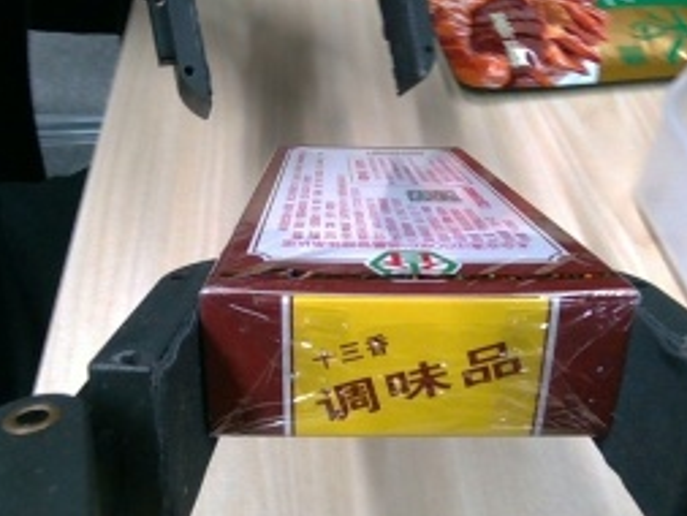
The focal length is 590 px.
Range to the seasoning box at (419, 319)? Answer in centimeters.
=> 7.7 centimeters.
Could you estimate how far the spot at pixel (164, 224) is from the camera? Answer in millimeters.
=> That's 245 millimeters.
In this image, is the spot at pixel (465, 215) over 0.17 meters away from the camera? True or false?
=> false
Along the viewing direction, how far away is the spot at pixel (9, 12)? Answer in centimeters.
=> Close to 37.9 centimeters.
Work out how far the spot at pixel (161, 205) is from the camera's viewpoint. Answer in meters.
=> About 0.251 meters from the camera.
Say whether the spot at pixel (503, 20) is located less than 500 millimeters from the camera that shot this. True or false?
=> true
